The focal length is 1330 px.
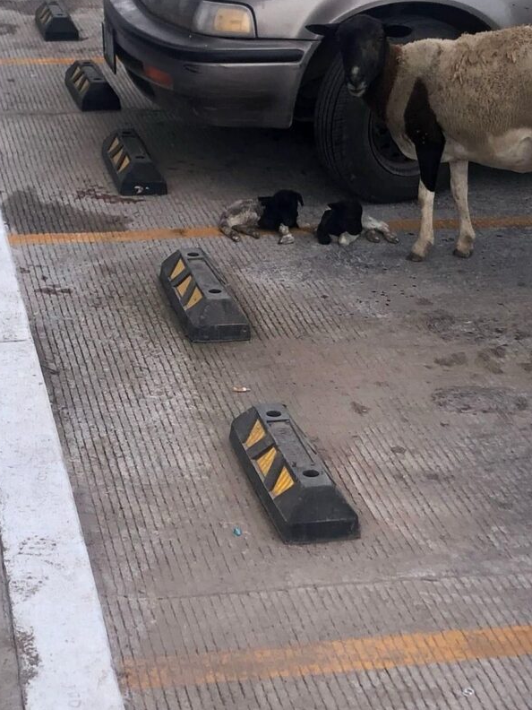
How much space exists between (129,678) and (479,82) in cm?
347

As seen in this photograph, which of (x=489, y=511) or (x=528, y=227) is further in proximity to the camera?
(x=528, y=227)

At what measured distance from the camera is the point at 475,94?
6.16 m

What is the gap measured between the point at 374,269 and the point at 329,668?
3061mm

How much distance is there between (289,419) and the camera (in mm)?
4949

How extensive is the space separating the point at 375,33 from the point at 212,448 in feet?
7.57

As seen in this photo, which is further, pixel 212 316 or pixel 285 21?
pixel 285 21

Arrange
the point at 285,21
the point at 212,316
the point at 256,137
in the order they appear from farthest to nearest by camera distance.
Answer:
1. the point at 256,137
2. the point at 285,21
3. the point at 212,316

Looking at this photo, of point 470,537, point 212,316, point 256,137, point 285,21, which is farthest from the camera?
point 256,137

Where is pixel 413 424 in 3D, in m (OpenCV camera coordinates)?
(0.58, 0.27, 5.21)

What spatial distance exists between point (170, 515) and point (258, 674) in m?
0.87

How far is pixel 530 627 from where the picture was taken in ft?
13.5

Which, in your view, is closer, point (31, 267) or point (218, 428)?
point (218, 428)

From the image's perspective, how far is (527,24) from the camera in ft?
22.8

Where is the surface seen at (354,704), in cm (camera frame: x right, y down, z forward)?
(25, 98, 377)

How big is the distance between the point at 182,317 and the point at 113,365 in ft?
1.51

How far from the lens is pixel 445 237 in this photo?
7052 mm

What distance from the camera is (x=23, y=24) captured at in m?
10.4

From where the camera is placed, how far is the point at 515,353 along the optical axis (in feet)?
19.1

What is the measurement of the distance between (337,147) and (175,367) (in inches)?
80.7

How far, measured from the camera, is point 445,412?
5311mm

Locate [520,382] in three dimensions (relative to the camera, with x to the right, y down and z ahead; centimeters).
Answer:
(107, 11, 558)

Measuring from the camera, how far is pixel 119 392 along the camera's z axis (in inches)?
211
